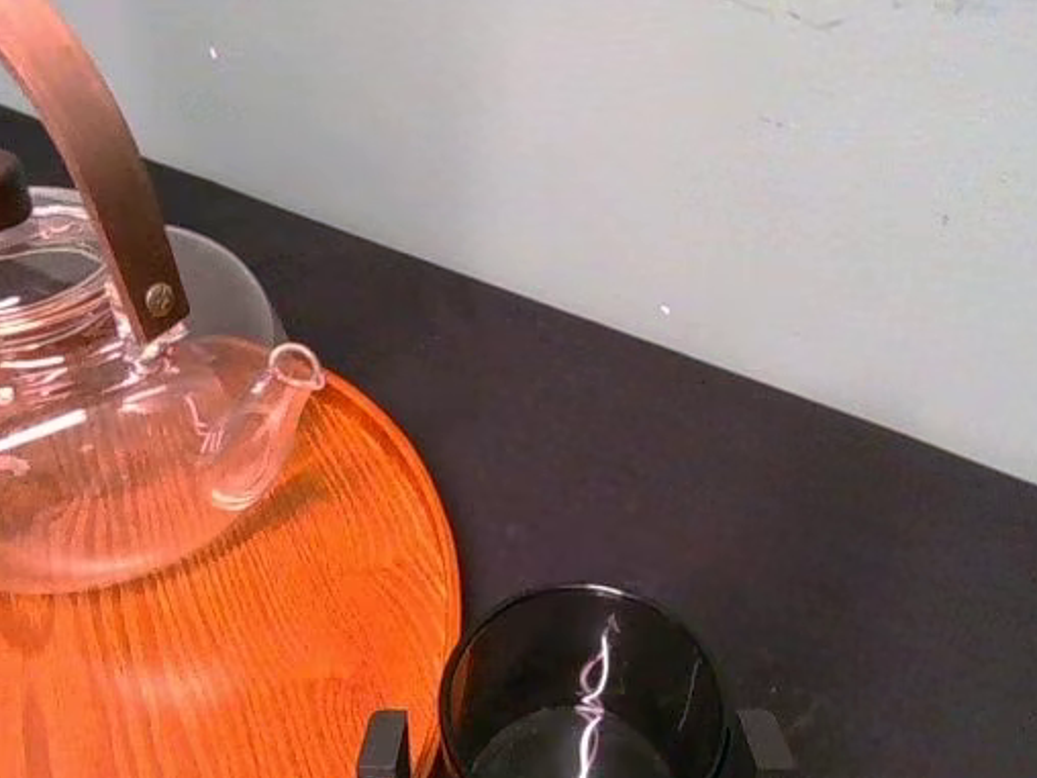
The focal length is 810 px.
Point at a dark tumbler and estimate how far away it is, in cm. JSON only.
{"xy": [582, 707], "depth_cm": 24.1}
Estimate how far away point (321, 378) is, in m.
0.23
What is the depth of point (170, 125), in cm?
50.2
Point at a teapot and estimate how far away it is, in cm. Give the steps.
Position in the image: (96, 395)
Endpoints: (105, 86), (105, 585)
Size in the image = 585 - 86 = 499 px
True size: about 14.7 cm
Distance = focal length * true size / size in the image = 810 * 14.7 / 499 = 23.9 cm
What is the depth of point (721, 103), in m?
0.30
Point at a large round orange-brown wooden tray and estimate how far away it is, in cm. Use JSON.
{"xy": [92, 748], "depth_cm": 23.1}
